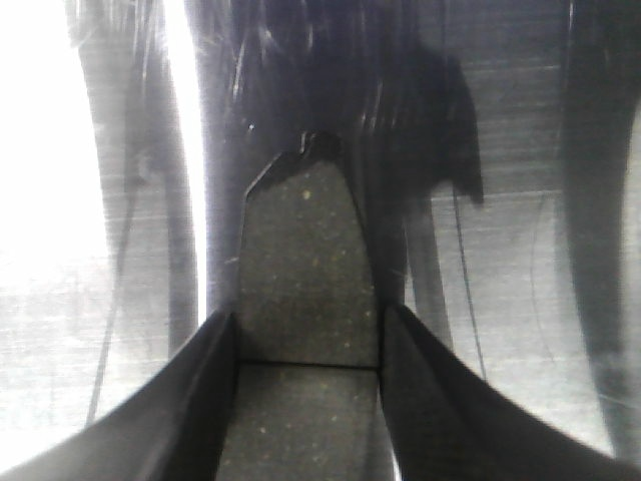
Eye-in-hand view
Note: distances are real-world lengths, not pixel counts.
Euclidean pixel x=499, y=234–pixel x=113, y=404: 0.11 m
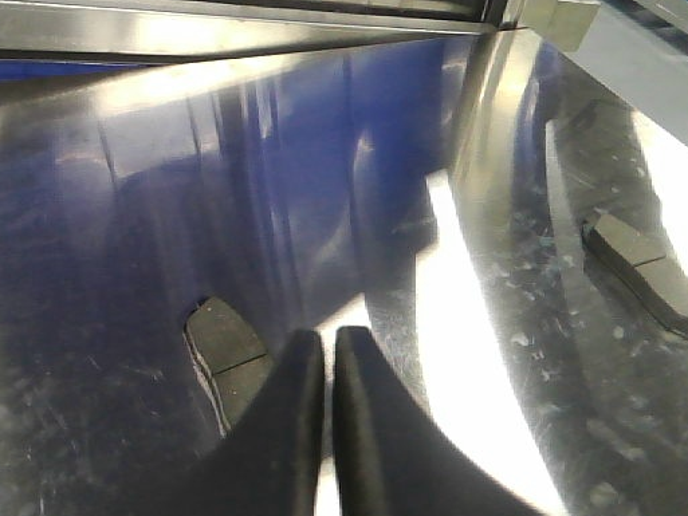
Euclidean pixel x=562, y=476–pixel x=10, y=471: 0.26 m
